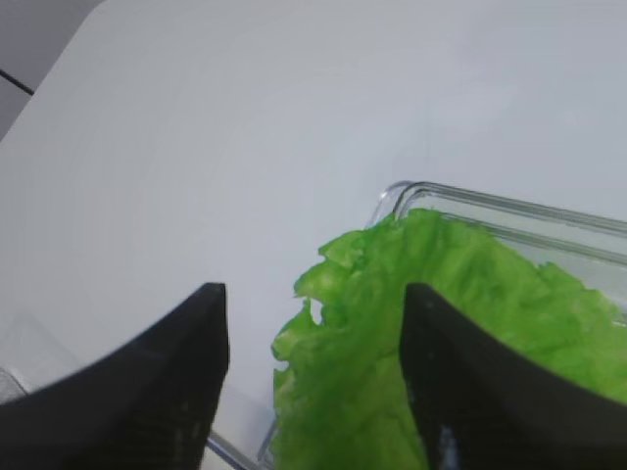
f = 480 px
Based on the hand-eye camera, up or down to aim at the lettuce?
Answer:
Down
What is the depth value of the lettuce? In centimeters, please.
Answer:
~15.2 cm
sideways offset the lettuce vs gripper
In centimeters, please.
Answer:
0.8 cm right
